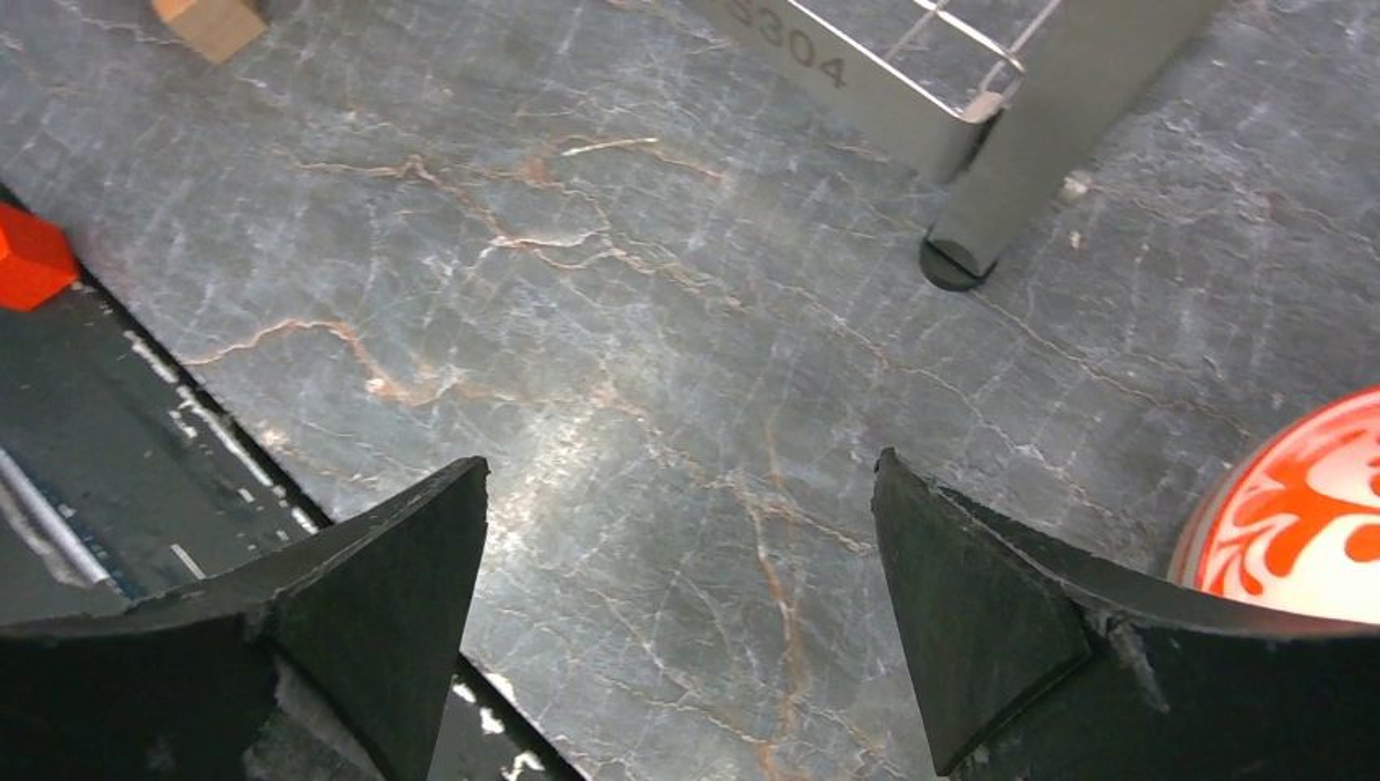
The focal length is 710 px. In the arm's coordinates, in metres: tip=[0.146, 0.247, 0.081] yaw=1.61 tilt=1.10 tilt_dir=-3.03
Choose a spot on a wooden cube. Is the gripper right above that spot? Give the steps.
Wooden cube: pixel (217, 36)
Going straight down, the gripper lands at: (714, 493)
Offset right in the image ≈ -0.190 m
Offset up in the image ≈ 0.177 m
Image right, in the arm's axes = (cos(yaw), sin(yaw)) = (cos(1.61), sin(1.61)) = (-0.039, 0.999)
Image up, in the arm's axes = (-sin(yaw), cos(yaw)) = (-0.999, -0.039)
Move = offset right × image right + offset up × image up = -0.190 × (-0.039, 0.999) + 0.177 × (-0.999, -0.039) = (-0.169, -0.197) m
New position = tip + move = (0.146, 0.247) + (-0.169, -0.197) = (-0.023, 0.050) m
Distance to move = √((-0.169)² + (-0.197)²) = 0.260 m
Lined up (within 0.02 m)? 0.260 ≥ 0.02, so no
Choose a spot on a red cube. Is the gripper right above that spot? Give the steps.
Red cube: pixel (36, 253)
Going straight down, the gripper lands at: (714, 493)
Offset right in the image ≈ -0.242 m
Offset up in the image ≈ 0.087 m
Image right, in the arm's axes = (cos(yaw), sin(yaw)) = (cos(1.61), sin(1.61)) = (-0.039, 0.999)
Image up, in the arm's axes = (-sin(yaw), cos(yaw)) = (-0.999, -0.039)
Move = offset right × image right + offset up × image up = -0.242 × (-0.039, 0.999) + 0.087 × (-0.999, -0.039) = (-0.077, -0.245) m
New position = tip + move = (0.146, 0.247) + (-0.077, -0.245) = (0.069, 0.002) m
Distance to move = √((-0.077)² + (-0.245)²) = 0.257 m
Lined up (within 0.02 m)? 0.257 ≥ 0.02, so no
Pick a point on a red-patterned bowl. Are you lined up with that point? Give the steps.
Red-patterned bowl: pixel (1276, 552)
Going straight down, the gripper lands at: (714, 493)
Offset right in the image ≈ 0.149 m
Offset up in the image ≈ -0.018 m
Image right, in the arm's axes = (cos(yaw), sin(yaw)) = (cos(1.61), sin(1.61)) = (-0.039, 0.999)
Image up, in the arm's axes = (-sin(yaw), cos(yaw)) = (-0.999, -0.039)
Move = offset right × image right + offset up × image up = 0.149 × (-0.039, 0.999) + (-0.018) × (-0.999, -0.039) = (0.012, 0.150) m
New position = tip + move = (0.146, 0.247) + (0.012, 0.150) = (0.158, 0.397) m
Distance to move = √(0.012² + 0.150²) = 0.150 m
Lined up (within 0.02 m)? 0.150 ≥ 0.02, so no
